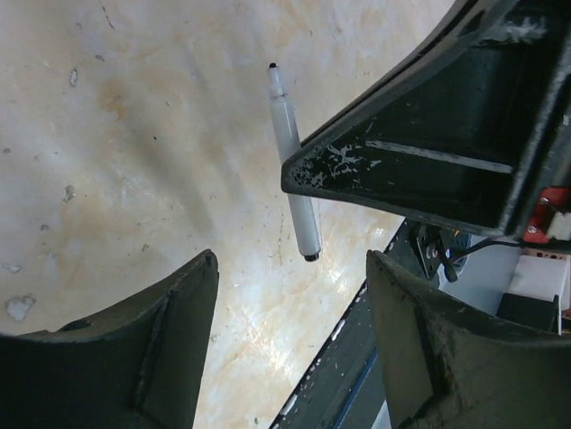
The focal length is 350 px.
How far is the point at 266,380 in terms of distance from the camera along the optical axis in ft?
0.722

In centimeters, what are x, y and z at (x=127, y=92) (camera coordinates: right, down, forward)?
(-6.5, -5.0, 14.4)

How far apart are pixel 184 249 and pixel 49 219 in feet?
0.190

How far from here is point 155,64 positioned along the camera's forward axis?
152 mm

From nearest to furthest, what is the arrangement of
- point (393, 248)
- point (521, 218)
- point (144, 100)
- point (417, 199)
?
point (521, 218) → point (417, 199) → point (144, 100) → point (393, 248)

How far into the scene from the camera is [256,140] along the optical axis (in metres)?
0.196

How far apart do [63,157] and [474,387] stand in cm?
14.4

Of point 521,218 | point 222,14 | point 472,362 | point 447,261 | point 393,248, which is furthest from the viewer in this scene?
point 447,261

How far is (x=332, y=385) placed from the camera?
0.269 metres

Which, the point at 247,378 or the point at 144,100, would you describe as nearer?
the point at 144,100

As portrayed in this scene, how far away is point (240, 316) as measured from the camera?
20.0cm

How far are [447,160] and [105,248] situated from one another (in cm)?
13.4

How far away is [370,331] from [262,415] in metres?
0.123

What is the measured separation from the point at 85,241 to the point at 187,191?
4.9 cm

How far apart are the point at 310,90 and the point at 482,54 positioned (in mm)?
131

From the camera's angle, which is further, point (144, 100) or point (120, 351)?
point (144, 100)

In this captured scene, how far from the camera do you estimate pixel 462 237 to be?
1.358ft

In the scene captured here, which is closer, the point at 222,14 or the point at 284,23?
the point at 222,14

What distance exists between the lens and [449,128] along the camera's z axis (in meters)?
0.116

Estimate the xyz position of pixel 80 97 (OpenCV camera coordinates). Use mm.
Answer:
(-77, -44, 133)

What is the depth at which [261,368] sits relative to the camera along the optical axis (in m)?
0.216

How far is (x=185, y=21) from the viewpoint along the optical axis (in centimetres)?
15.9

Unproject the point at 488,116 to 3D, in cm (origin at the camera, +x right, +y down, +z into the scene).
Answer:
(6.5, -3.1, 11.1)
